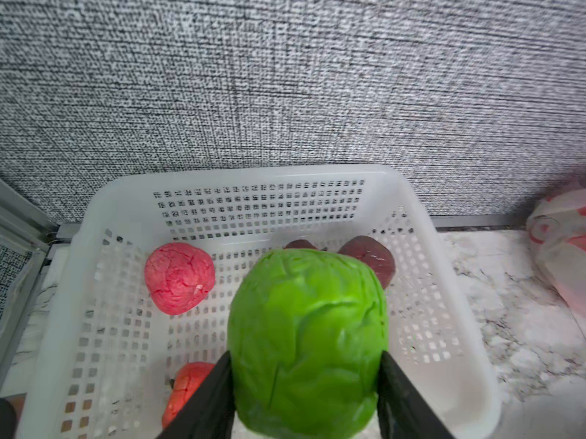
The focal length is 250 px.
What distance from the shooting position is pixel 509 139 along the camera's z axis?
316 mm

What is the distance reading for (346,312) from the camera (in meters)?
0.08

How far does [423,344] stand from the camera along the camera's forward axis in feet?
0.85

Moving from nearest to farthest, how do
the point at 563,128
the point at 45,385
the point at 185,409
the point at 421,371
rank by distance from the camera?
1. the point at 185,409
2. the point at 45,385
3. the point at 421,371
4. the point at 563,128

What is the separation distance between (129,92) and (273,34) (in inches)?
5.43

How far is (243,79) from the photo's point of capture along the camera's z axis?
229mm

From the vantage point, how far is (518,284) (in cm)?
36.5

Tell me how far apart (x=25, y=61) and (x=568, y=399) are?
65.0 centimetres

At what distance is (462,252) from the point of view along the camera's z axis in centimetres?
38.3

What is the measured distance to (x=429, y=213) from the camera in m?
0.43

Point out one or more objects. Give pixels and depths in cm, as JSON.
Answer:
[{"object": "apple", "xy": [307, 342], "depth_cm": 7.4}]

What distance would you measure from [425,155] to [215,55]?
27.6 centimetres

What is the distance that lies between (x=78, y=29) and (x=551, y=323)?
612 millimetres

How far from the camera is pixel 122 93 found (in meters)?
0.23

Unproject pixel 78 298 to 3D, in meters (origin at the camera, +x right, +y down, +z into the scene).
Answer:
(-0.171, 0.059, 0.201)

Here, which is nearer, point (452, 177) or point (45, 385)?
point (45, 385)

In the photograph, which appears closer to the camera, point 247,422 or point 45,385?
point 247,422

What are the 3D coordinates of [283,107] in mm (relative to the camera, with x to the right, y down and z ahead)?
(-9, -108, 254)
